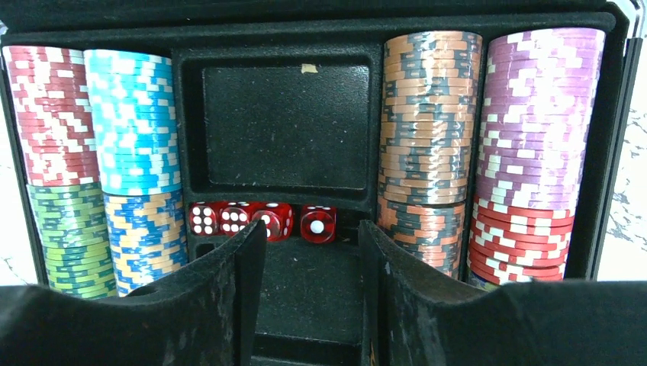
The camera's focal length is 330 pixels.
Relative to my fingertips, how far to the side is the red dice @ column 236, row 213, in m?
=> left by 0.041
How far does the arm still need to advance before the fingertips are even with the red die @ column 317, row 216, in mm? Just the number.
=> 14
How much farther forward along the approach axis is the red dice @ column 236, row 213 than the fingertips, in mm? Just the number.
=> 19
